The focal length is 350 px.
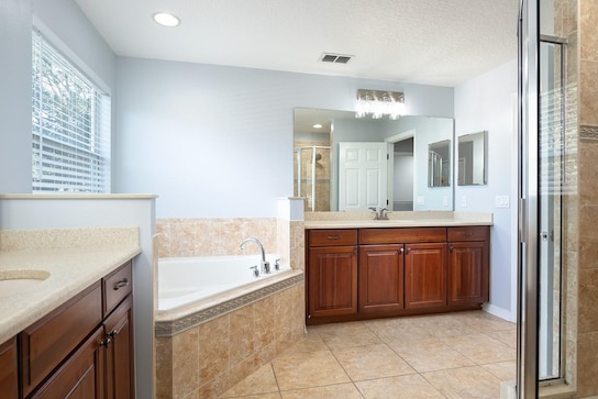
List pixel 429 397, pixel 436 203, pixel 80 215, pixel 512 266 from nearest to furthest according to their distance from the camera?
pixel 80 215, pixel 429 397, pixel 512 266, pixel 436 203

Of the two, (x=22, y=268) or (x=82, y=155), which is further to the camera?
(x=82, y=155)

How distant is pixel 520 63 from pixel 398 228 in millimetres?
2010

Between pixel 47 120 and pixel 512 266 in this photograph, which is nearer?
pixel 47 120

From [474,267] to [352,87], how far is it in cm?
215

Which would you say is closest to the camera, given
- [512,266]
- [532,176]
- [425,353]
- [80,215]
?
[532,176]

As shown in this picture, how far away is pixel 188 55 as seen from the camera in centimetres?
304

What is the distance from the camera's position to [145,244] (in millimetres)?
1627

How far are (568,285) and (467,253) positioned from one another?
1.84 metres

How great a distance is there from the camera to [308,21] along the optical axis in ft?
7.97

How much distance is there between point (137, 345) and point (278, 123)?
230cm

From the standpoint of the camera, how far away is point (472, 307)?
336 centimetres

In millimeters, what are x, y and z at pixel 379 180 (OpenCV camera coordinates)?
(852, -195, 3593)

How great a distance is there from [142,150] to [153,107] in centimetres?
39

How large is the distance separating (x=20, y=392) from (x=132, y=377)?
36.1 inches

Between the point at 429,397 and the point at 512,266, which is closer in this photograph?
the point at 429,397

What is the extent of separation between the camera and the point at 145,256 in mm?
1630

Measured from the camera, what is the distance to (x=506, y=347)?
8.19ft

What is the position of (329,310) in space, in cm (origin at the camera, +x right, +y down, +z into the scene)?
(27, 96, 298)

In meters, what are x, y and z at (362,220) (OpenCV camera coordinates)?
(0.65, 0.22, 3.53)

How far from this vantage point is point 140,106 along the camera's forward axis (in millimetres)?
3119

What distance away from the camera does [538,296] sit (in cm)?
116

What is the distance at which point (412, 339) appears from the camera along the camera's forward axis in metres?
2.70
